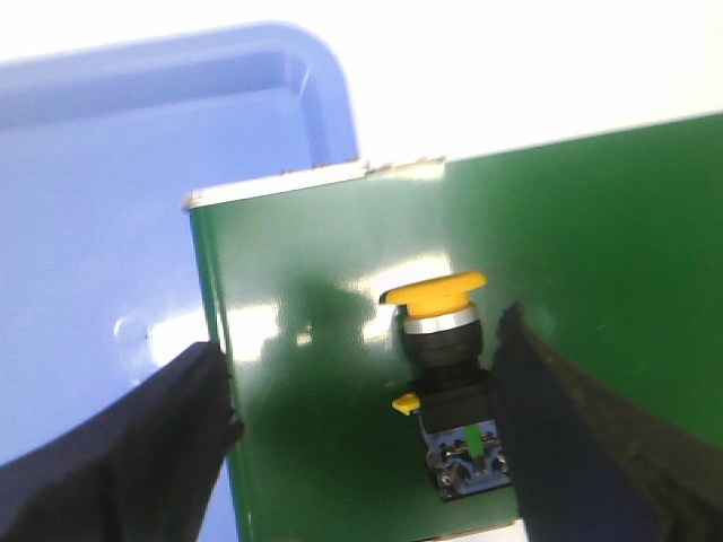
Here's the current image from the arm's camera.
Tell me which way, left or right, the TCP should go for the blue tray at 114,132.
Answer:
left
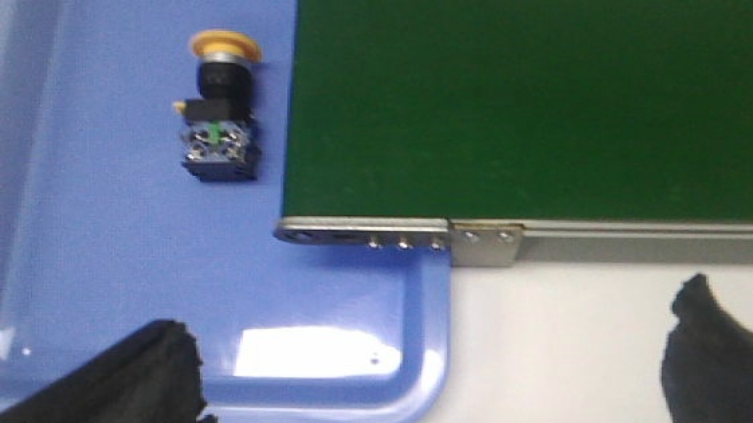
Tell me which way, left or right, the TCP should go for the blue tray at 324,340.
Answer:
left
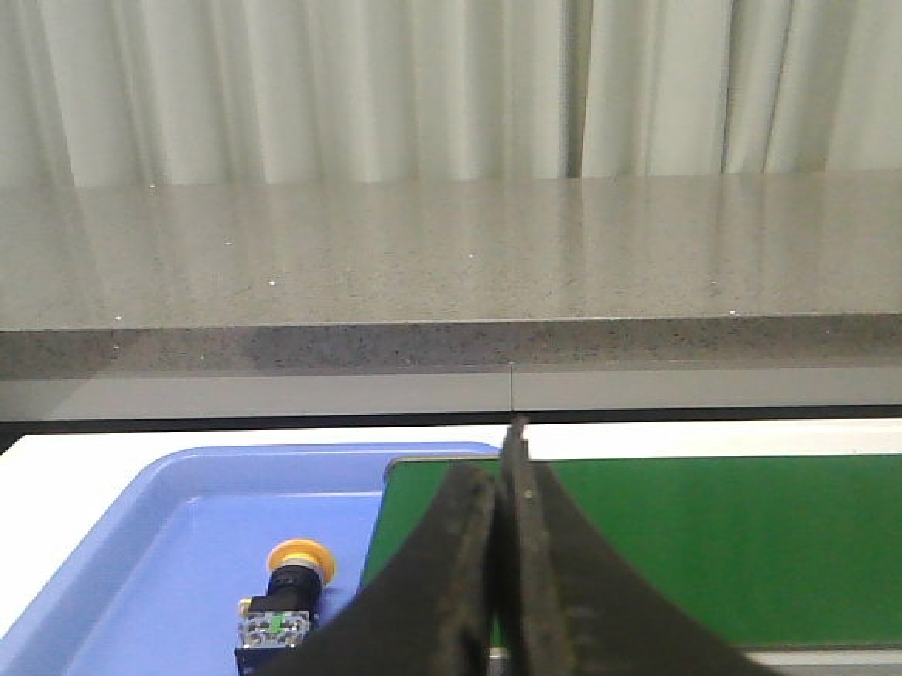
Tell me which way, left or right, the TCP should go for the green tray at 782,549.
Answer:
right
